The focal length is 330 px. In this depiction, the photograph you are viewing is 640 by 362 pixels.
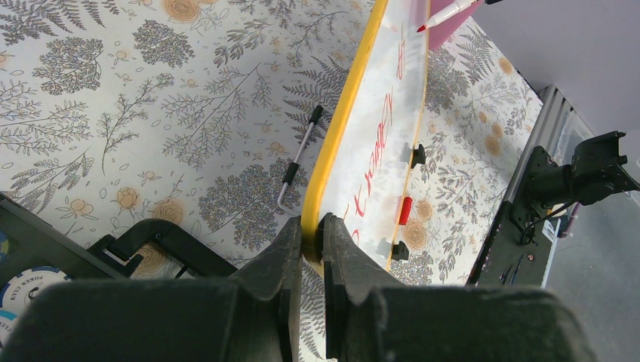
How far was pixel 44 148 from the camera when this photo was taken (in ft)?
0.94

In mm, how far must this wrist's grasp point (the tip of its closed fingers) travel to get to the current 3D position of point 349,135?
46

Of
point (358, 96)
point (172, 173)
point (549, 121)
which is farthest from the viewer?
point (549, 121)

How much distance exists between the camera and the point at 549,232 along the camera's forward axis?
1.894ft

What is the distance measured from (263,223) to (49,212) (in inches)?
7.48

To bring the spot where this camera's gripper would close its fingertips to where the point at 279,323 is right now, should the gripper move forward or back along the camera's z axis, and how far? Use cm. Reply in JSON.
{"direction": "back", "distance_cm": 9.9}

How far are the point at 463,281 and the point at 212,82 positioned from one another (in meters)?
0.43

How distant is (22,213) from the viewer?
0.749 feet

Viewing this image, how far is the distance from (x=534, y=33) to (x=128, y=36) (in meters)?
0.77

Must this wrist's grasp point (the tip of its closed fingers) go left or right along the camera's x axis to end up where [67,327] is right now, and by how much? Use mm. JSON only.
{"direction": "left", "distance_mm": 23}

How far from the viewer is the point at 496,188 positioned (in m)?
0.55

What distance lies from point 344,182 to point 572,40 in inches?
30.65

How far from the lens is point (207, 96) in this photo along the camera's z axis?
0.37 metres

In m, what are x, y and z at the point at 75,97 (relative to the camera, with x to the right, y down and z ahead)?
(-0.237, -0.084, 0.309)

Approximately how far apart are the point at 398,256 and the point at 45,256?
33.2cm

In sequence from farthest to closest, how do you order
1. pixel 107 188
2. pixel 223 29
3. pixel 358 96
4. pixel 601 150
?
pixel 601 150, pixel 223 29, pixel 107 188, pixel 358 96

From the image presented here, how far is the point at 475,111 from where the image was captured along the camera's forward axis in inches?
22.99

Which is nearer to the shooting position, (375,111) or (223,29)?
(375,111)

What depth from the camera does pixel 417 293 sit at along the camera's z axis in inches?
1.30

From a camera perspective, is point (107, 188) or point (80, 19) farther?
point (80, 19)

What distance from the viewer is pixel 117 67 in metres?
0.33

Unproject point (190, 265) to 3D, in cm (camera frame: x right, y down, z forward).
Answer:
(-11.8, 7.3, 29.1)

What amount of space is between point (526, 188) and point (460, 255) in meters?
0.21

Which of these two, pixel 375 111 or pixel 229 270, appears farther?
pixel 229 270

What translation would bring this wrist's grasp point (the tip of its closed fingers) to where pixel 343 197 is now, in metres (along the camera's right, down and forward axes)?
(0.014, -0.012, 0.019)

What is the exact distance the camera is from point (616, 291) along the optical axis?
622 millimetres

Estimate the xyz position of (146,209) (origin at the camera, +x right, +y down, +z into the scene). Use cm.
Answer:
(-16.9, 2.4, 31.0)
